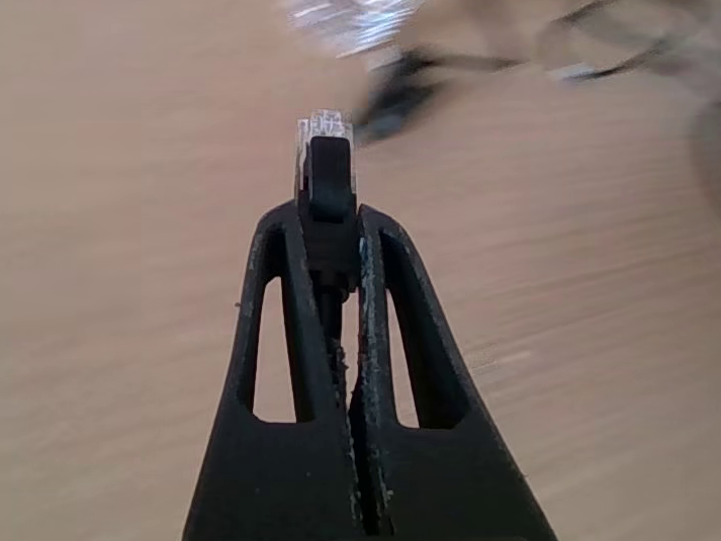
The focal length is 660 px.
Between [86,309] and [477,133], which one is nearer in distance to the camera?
[86,309]

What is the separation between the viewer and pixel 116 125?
285mm

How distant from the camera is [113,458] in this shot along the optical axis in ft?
0.763

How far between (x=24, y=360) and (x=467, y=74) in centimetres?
29.1

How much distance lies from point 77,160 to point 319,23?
15.5 centimetres

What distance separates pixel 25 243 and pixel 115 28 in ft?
0.400

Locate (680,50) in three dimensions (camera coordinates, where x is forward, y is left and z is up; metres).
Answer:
(0.506, -0.228, 0.160)

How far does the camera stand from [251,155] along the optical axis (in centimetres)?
30.9

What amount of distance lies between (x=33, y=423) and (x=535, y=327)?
235 mm

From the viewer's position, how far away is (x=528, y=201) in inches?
14.76

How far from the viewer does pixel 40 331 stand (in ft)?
0.779

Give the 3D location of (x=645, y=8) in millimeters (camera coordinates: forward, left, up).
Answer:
(511, -207, 194)

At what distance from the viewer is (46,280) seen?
0.805ft

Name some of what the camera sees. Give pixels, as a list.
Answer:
- black ethernet cable (323, 155)

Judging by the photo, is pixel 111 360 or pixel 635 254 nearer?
pixel 111 360

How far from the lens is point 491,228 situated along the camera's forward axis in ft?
1.164

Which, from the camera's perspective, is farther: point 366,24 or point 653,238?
point 653,238

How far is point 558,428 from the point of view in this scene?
32.2 cm
